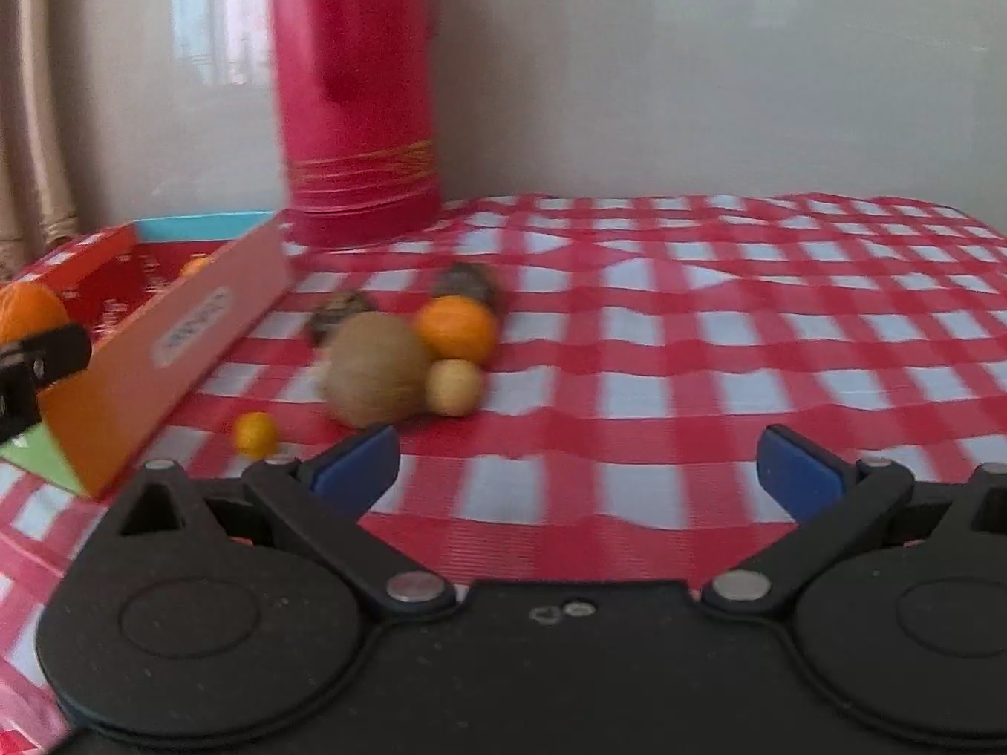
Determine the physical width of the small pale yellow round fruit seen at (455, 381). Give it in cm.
2.5

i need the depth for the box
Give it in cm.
23.3

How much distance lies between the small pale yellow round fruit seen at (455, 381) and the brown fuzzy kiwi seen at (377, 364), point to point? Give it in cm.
3.5

